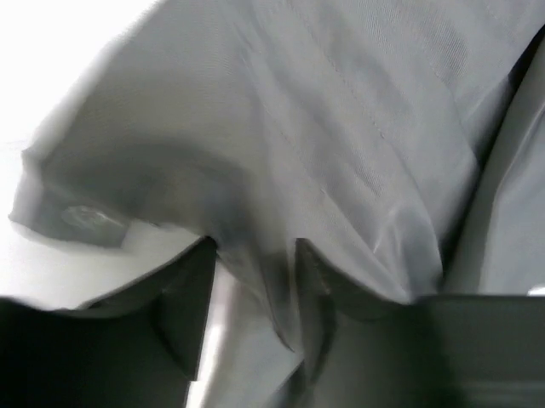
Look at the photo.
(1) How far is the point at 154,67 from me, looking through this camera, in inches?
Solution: It's roughly 5.6 inches from the lens.
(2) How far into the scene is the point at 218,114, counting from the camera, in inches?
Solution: 6.3 inches or so.
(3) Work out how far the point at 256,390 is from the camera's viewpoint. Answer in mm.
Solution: The camera is 249 millimeters from the point at 256,390.
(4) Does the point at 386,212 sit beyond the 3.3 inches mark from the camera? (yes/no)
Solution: Yes.
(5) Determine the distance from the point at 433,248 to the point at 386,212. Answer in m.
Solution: Around 0.056 meters.
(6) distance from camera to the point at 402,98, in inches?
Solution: The point at 402,98 sits about 7.3 inches away.
